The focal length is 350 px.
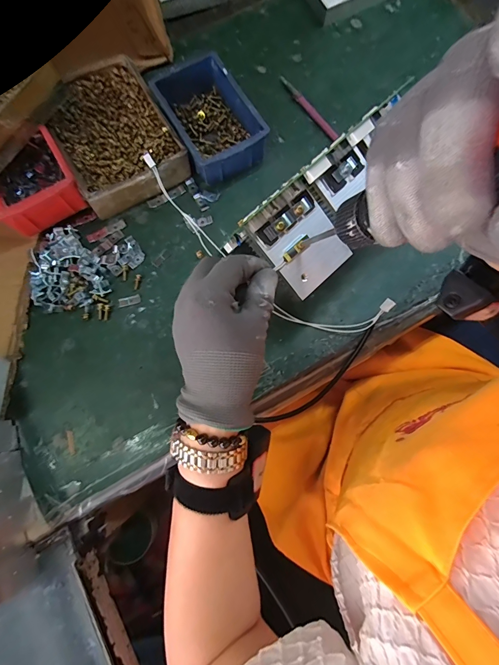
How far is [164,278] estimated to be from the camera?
1.380 ft

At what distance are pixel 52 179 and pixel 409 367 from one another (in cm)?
55.4

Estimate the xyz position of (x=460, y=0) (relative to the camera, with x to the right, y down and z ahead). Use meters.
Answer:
(0.320, -0.503, 0.525)

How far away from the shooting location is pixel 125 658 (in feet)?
1.165

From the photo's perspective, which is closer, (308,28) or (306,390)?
(306,390)

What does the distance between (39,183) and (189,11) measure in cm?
34.5

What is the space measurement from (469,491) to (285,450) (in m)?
0.318

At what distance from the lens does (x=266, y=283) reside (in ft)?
0.939

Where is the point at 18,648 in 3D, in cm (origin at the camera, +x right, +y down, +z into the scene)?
(-23.0, 31.5, 34.5)

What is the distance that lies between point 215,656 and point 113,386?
10.05 inches

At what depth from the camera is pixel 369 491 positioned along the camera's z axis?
243mm

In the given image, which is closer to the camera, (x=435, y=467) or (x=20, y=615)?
(x=435, y=467)

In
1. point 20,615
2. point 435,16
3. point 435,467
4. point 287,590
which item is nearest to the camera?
point 435,467

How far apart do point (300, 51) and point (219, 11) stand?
0.144 m

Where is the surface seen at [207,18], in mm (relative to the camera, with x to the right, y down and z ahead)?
(-61, -464, 512)

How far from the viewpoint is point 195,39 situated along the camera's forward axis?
1.609 feet

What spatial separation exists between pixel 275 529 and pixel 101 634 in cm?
22.1

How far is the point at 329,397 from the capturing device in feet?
1.806

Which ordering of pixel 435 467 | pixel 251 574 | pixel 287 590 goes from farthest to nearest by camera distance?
pixel 287 590, pixel 251 574, pixel 435 467

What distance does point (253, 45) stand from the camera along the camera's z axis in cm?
49.8

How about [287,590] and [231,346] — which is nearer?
[231,346]

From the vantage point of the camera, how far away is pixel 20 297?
15.88 inches

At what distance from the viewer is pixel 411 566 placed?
0.610 ft
